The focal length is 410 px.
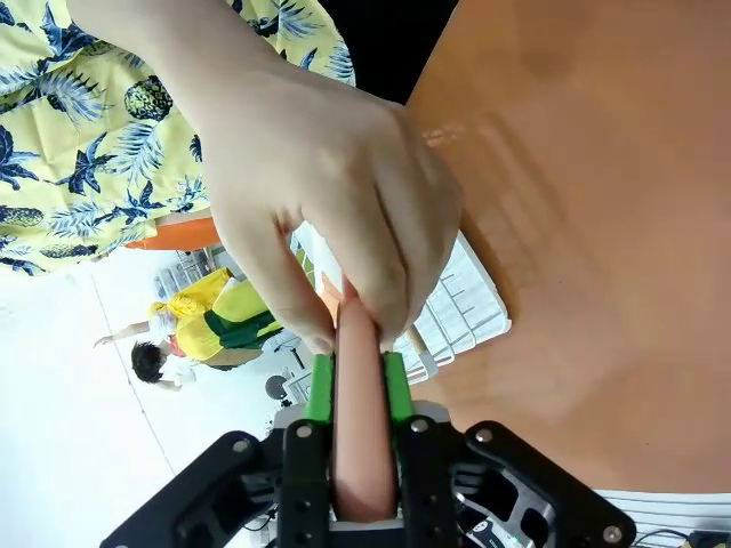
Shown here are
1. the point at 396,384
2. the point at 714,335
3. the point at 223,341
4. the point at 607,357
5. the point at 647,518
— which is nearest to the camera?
the point at 396,384

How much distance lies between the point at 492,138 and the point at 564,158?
94 mm

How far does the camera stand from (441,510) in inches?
3.16

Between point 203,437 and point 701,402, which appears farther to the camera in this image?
point 203,437

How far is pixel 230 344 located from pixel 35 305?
340.9 cm

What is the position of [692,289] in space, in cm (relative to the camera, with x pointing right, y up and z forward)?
(27.9, -0.6, 27.4)

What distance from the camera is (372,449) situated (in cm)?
10.4

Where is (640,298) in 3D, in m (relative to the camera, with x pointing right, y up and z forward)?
(0.258, -0.015, 0.330)

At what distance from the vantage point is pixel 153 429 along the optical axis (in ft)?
13.440

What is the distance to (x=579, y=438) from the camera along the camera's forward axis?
1.566ft

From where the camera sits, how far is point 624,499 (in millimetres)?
556

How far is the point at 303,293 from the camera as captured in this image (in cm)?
20.4

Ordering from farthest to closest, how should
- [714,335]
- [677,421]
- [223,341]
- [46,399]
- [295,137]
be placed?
[46,399]
[223,341]
[677,421]
[714,335]
[295,137]

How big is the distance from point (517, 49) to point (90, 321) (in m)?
5.042

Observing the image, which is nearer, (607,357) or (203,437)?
(607,357)

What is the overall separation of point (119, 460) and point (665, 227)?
510.0 centimetres

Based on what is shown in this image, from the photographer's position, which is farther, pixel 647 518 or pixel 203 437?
pixel 203 437

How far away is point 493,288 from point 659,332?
22.2 centimetres

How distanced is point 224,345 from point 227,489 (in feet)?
7.790

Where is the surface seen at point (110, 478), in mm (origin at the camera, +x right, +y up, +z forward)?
(-2911, -2234, 3689)

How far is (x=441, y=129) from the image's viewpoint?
48.2 centimetres

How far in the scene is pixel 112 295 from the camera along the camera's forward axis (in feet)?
13.927

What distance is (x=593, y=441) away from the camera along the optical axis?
1.492 ft
